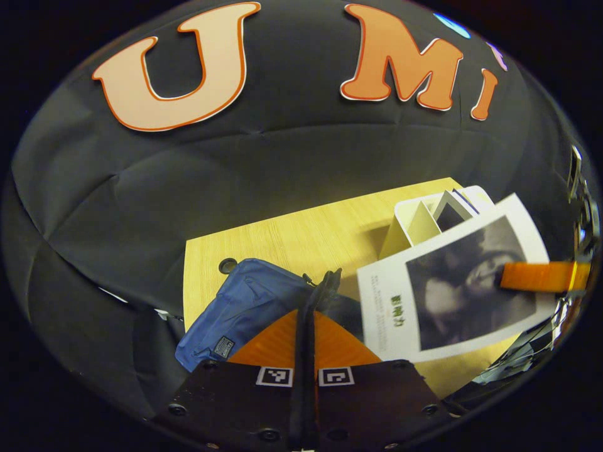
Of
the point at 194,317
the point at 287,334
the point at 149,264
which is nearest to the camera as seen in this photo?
the point at 287,334

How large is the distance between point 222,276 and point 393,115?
643mm

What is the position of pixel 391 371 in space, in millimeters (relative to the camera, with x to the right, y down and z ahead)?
(39, 69, 57)

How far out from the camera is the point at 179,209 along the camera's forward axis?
0.45 m

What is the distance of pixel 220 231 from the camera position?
0.59m

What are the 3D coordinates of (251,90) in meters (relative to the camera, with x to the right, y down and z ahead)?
(-0.084, -0.266, 0.263)

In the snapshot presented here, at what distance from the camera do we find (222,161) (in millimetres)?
387

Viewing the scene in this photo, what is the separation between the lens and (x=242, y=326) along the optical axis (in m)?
0.32

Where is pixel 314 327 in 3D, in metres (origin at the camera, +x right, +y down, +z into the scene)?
(0.008, 0.072, 0.112)

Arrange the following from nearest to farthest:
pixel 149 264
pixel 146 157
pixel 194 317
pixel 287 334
pixel 287 334 < pixel 146 157 < pixel 194 317 < pixel 149 264

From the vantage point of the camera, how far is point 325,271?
1.646 feet

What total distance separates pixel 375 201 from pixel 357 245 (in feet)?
0.71

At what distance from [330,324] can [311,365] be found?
0.04 m

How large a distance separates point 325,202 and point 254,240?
0.26m

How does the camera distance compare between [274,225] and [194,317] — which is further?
[274,225]

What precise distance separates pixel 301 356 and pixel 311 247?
1.572 feet

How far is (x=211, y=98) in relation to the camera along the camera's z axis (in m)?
0.25

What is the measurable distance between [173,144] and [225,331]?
0.42 meters

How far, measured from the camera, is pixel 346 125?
38.7 centimetres

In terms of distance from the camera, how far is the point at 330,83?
27.9cm

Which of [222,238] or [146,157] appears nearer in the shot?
[146,157]

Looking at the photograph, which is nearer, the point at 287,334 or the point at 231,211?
the point at 287,334

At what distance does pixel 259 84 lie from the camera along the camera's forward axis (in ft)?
0.84
